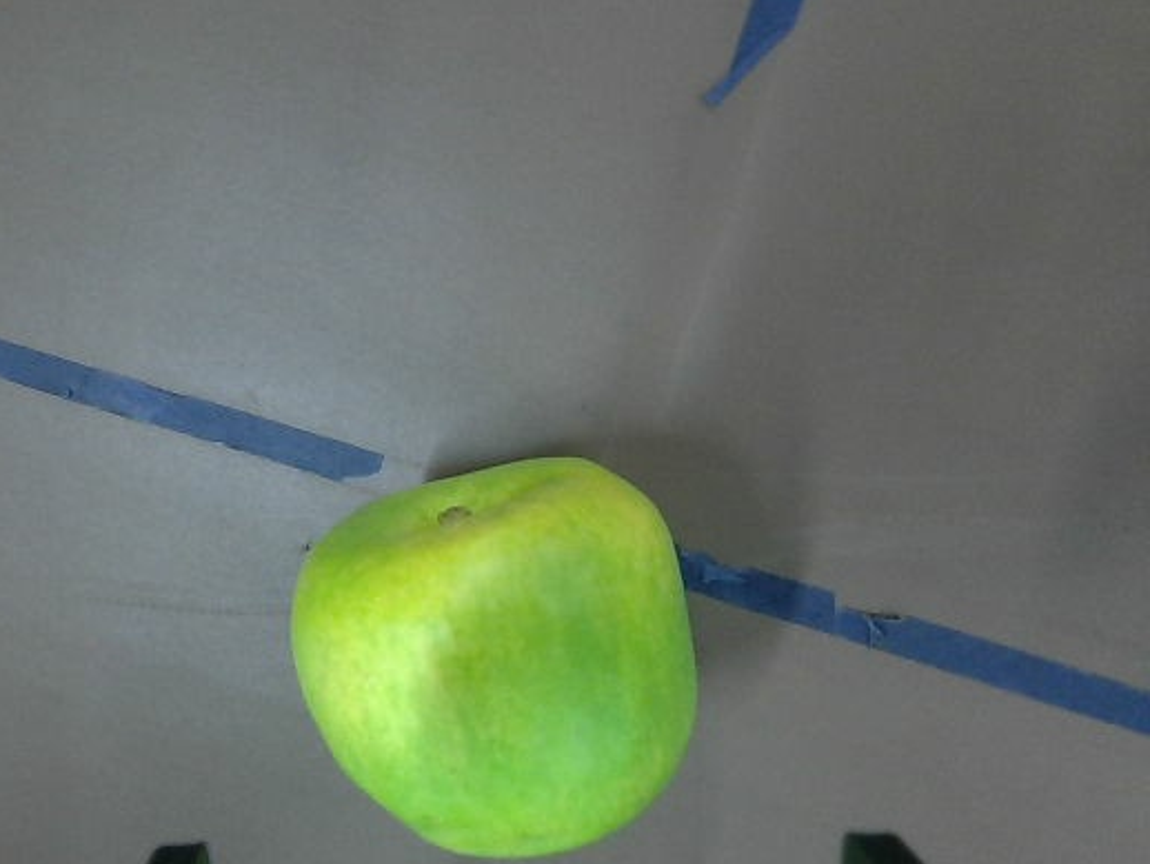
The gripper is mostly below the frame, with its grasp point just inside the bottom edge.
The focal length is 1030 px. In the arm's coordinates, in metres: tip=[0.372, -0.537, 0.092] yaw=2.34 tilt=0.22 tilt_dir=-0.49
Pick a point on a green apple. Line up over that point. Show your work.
Green apple: pixel (496, 662)
Where the gripper would land: (540, 786)
Error right in the image: about -0.008 m
Error up in the image: about 0.023 m
Image right, in the arm's axes = (cos(yaw), sin(yaw)) = (cos(2.34), sin(2.34)) = (-0.696, 0.718)
Image up, in the arm's axes = (-sin(yaw), cos(yaw)) = (-0.718, -0.696)
Move = error right * image right + error up * image up = -0.008 * (-0.696, 0.718) + 0.023 * (-0.718, -0.696) = (-0.011, -0.022) m
New position = tip + move = (0.372, -0.537) + (-0.011, -0.022) = (0.361, -0.559) m
Length of the move = sqrt((-0.011)^2 + (-0.022)^2) = 0.025 m
Lined up before moving (within 0.02 m)? 0.025 >= 0.02, so no
